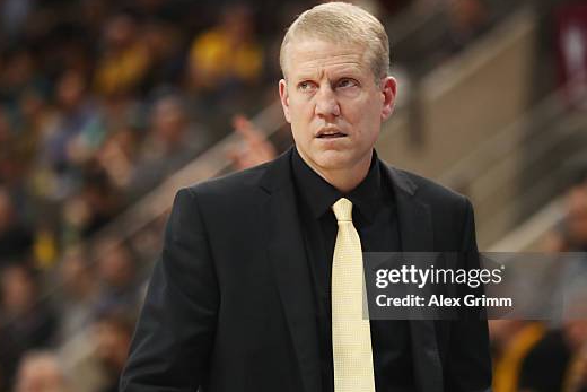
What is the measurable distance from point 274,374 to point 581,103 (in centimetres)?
1298

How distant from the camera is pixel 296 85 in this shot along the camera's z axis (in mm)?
6665

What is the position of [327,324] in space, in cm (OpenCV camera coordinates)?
(7, 28, 669)

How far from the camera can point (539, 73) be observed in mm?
22656

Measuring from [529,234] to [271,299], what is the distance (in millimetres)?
9537

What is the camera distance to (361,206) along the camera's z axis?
6863mm

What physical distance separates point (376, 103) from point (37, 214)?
1776cm

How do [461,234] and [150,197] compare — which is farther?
[150,197]

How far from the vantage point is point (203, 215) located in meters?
6.72

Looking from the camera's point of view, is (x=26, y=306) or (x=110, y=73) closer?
(x=26, y=306)

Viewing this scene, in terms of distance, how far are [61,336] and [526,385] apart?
9.03 meters

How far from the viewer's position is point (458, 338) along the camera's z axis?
699 cm

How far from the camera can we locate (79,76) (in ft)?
93.0

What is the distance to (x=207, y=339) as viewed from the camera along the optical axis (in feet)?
21.7

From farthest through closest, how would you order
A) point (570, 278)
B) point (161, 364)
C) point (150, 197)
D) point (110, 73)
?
1. point (110, 73)
2. point (150, 197)
3. point (570, 278)
4. point (161, 364)

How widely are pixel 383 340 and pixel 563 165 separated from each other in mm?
11677

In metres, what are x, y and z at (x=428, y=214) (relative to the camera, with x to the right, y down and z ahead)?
(0.31, 0.04, 6.97)

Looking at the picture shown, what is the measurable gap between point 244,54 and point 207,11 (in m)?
4.25

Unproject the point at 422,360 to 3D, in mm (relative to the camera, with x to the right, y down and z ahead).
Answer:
(278, 355, 6639)

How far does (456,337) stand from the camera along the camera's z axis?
6998 mm

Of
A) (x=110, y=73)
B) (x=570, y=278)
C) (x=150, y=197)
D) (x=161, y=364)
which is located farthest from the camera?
(x=110, y=73)

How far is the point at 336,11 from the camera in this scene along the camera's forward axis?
259 inches

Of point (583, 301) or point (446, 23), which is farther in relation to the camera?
point (446, 23)
